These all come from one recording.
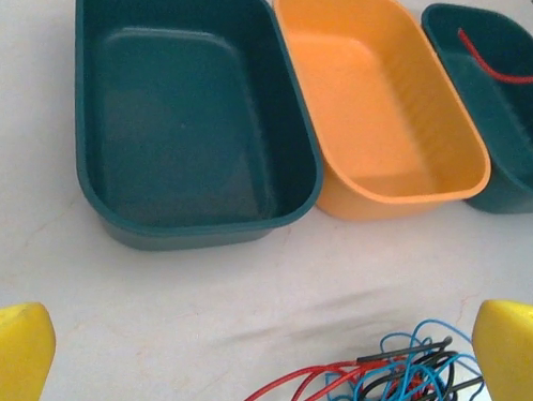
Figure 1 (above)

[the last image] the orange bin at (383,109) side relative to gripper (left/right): Right
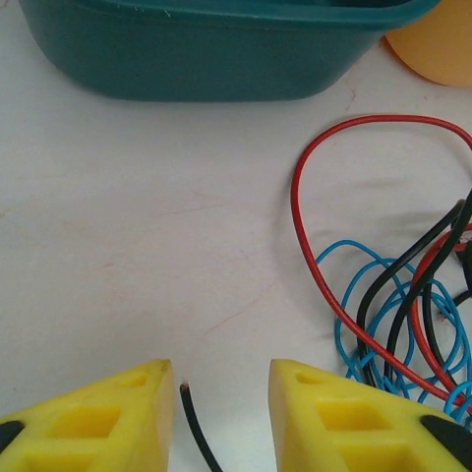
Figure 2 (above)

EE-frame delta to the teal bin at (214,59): Left: 0.00 m, up: 0.07 m and forward: 0.07 m
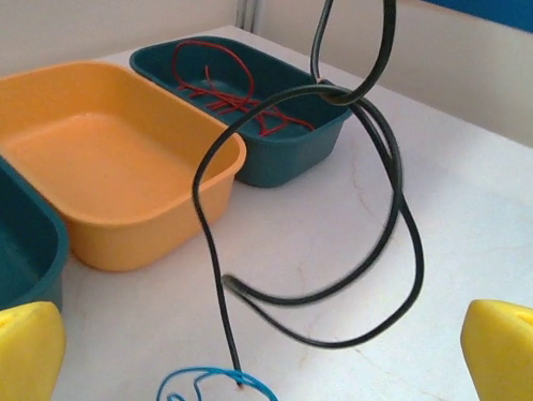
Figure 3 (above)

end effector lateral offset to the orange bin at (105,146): Left: 0.16 m
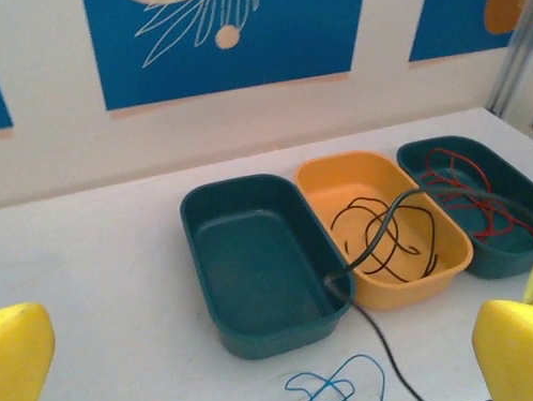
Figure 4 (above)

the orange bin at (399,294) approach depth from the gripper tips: 0.30 m
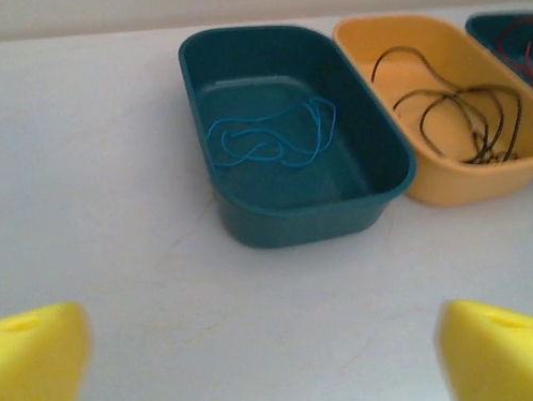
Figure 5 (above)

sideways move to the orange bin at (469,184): Right: 0.17 m
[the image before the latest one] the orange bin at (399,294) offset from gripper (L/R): Right: 0.16 m
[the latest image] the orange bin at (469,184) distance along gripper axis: 0.24 m
